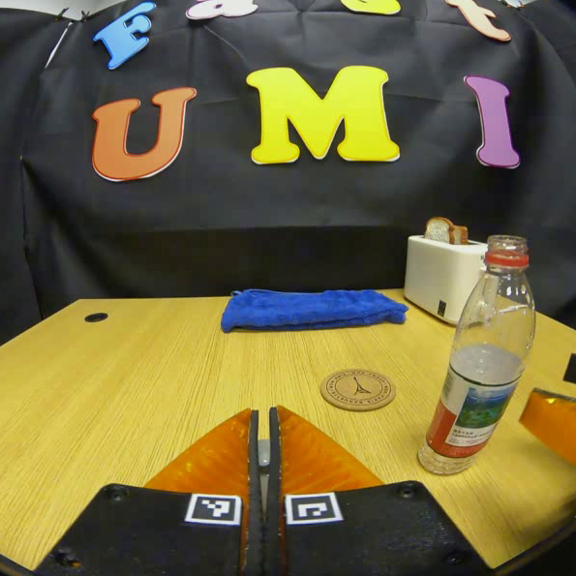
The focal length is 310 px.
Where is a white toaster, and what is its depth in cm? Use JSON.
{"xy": [439, 274], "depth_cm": 51.3}
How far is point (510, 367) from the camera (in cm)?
14.8
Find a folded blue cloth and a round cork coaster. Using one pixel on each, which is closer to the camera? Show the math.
Folded blue cloth: pixel (314, 309), depth ≈ 55.3 cm
Round cork coaster: pixel (358, 389), depth ≈ 34.2 cm
Compare the depths: 34.2 < 55.3
Closer: round cork coaster
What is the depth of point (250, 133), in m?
0.643
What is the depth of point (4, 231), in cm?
64.1
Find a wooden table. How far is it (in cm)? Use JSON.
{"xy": [86, 386], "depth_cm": 34.4}
